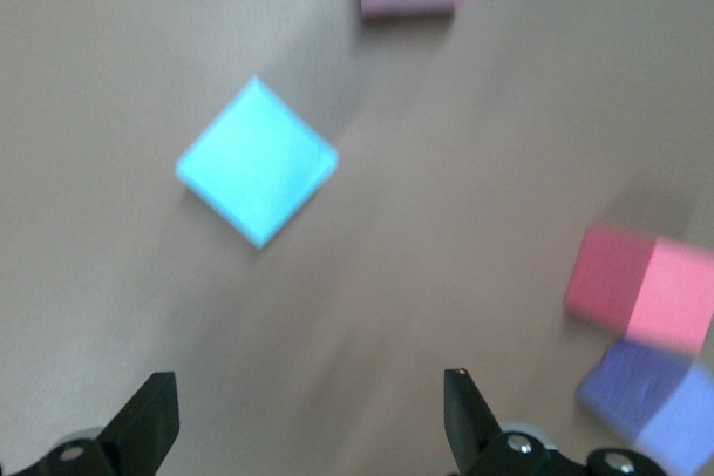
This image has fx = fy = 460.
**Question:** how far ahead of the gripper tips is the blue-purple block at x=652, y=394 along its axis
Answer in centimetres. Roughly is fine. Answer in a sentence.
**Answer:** The fingertips would draw level with the blue-purple block at x=652, y=394 after a forward move of 13 cm.

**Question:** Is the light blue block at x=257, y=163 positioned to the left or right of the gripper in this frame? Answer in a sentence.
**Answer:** Measured against the claw, the light blue block at x=257, y=163 lies left.

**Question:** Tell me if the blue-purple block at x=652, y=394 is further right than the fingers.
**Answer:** Yes

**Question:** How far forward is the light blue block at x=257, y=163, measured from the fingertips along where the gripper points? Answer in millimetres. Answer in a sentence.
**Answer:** The approach-axis offset between the TCP and the light blue block at x=257, y=163 is 73 mm.

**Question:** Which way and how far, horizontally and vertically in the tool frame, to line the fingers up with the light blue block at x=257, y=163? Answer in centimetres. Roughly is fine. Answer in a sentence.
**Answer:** To center the light blue block at x=257, y=163 on the tool axis, the gripper moves 3 cm left and 7 cm up.

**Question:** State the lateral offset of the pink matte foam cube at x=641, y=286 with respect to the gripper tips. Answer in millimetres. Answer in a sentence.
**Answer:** Centering the tool tip on the pink matte foam cube at x=641, y=286 calls for a sideways translation of 197 mm right.

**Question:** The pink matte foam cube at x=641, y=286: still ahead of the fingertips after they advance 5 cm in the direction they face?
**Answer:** Yes

